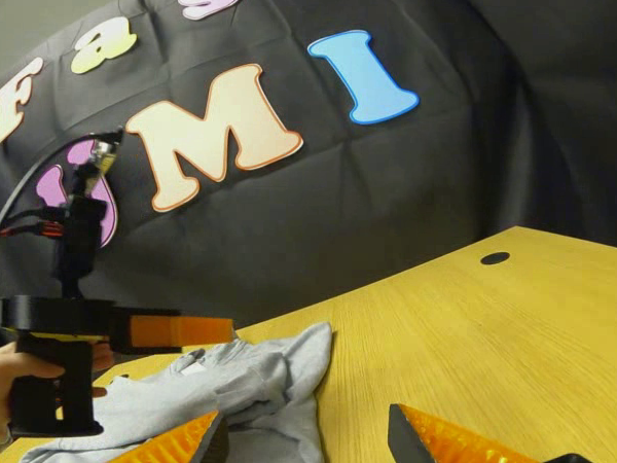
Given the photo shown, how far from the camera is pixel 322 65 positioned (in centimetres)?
73.0

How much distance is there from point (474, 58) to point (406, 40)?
0.651 feet

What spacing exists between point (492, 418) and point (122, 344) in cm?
30.1

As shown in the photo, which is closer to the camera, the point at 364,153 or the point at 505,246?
the point at 505,246

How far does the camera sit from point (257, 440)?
0.262 metres

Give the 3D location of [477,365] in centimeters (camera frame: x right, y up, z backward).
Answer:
(16.7, -14.3, -26.8)

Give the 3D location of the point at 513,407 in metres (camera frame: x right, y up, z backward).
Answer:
(0.165, -0.150, -0.188)

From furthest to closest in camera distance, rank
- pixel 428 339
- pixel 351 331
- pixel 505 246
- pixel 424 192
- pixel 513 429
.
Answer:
1. pixel 424 192
2. pixel 505 246
3. pixel 351 331
4. pixel 428 339
5. pixel 513 429

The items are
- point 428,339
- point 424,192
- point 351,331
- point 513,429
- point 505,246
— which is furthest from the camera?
point 424,192

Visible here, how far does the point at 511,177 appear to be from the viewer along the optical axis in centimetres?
71.3

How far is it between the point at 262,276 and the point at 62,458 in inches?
23.07

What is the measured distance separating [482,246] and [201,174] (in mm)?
645

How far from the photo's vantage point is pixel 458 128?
71.2 centimetres

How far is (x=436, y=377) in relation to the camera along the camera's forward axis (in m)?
0.279

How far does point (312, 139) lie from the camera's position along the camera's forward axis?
2.360ft

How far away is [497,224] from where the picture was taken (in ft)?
2.326

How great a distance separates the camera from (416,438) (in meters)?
0.098

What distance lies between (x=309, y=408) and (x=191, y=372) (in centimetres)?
31.0

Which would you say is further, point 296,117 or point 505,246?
point 296,117

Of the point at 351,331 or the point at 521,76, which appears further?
the point at 521,76

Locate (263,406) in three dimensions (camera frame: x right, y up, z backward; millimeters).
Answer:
(-47, -207, -300)

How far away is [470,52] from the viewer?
722 mm

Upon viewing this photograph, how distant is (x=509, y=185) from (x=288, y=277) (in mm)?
601
